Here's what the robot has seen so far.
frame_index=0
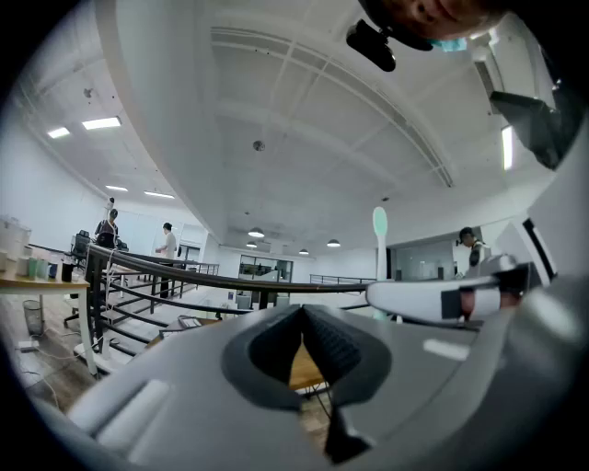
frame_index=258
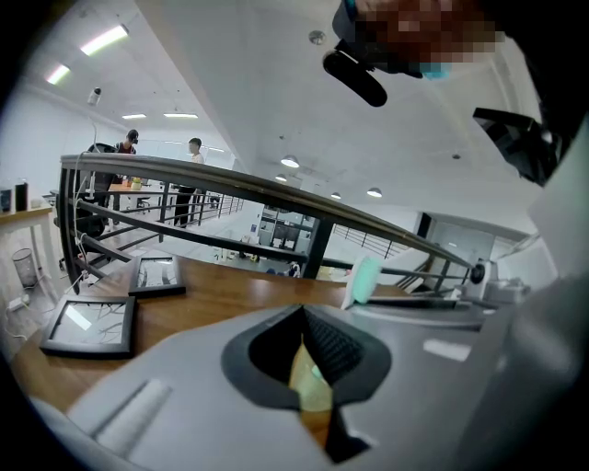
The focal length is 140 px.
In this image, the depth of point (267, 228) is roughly 6.48 m.
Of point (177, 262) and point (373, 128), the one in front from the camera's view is point (177, 262).
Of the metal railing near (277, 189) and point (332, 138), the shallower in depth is the metal railing near (277, 189).
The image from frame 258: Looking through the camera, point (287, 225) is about 6.54 m away.
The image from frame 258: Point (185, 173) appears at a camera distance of 0.33 m.
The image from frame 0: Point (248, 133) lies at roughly 2.15 m from the camera.
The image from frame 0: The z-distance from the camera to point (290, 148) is 2.53 m.
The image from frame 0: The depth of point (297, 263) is 7.26 m.
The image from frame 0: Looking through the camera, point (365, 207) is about 4.41 m away.
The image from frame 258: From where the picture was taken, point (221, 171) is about 0.36 m away.
